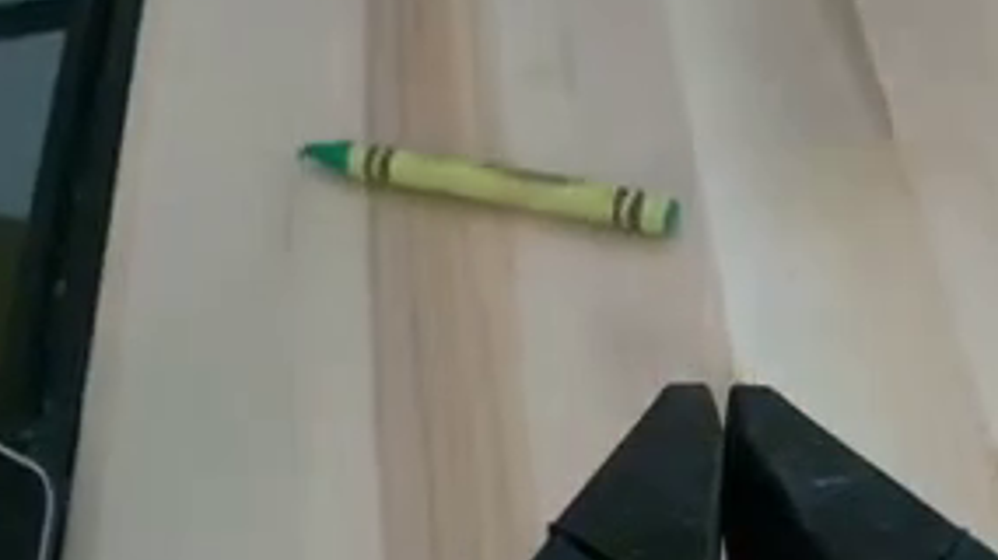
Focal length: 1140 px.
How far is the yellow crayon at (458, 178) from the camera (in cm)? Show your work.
Real size ≈ 9.3 cm
Endpoints: (302, 149), (677, 220)
Apparent size = sqrt((677 - 302)^2 + (220 - 149)^2) = 382 px
Depth = focal length * real size / apparent size = 1140 * 9.3 / 382 = 27.8 cm
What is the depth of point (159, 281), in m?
0.26
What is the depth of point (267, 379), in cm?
24.5
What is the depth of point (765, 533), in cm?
8.8
